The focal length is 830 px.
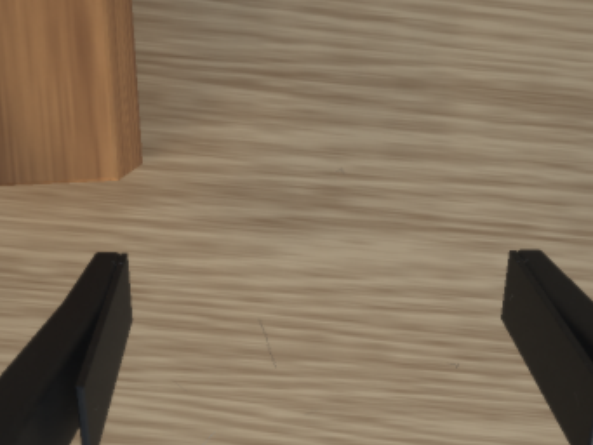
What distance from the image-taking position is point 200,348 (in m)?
0.170

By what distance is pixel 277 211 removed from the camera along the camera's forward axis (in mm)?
166

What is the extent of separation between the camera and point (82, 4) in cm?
12.6

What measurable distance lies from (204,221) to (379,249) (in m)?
0.036

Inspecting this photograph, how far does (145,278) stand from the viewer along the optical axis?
167 millimetres

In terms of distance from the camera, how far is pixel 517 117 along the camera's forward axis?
0.166 metres

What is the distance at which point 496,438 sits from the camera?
0.579 feet

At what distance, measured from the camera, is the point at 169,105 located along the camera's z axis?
0.530 feet

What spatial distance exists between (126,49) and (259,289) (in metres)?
0.055

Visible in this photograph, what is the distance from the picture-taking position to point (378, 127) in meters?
0.165

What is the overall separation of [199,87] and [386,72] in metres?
0.037

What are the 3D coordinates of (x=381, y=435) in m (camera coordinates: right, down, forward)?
(0.018, 0.044, 0.175)

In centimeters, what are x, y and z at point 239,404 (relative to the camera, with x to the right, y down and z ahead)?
(-1.2, 3.8, 17.2)

